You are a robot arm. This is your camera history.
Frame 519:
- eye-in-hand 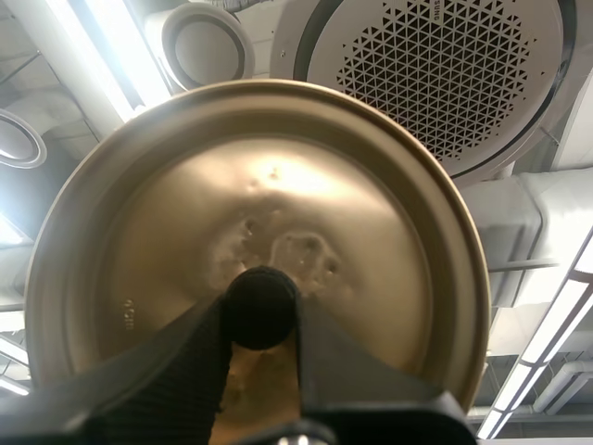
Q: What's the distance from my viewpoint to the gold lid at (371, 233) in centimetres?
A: It's roughly 14.5 centimetres from the lens.
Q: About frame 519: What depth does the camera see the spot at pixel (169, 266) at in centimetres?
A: That's 14.4 centimetres.
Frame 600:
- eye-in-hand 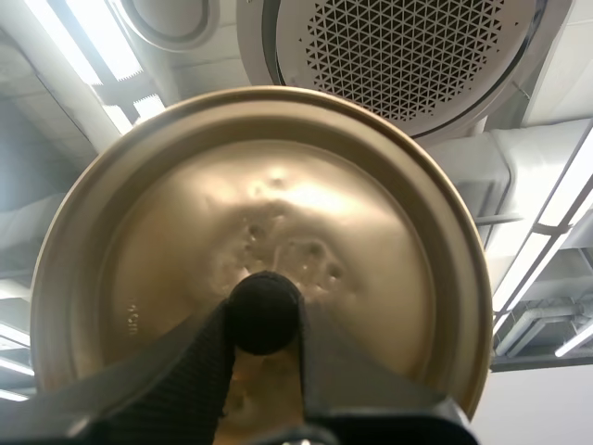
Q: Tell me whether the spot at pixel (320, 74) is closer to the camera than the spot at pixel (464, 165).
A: Yes.
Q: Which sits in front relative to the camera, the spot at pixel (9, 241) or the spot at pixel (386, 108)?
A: The spot at pixel (386, 108), I think.
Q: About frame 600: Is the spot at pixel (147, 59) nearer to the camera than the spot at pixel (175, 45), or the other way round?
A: The spot at pixel (175, 45), by the look of it.
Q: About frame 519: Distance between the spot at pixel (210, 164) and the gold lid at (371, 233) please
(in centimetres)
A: About 7.1 centimetres.
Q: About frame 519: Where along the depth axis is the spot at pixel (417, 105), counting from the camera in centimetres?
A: Somewhere near 111.5 centimetres.
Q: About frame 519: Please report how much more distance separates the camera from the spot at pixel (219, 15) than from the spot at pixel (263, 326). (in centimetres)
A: It's 98.8 centimetres farther away.
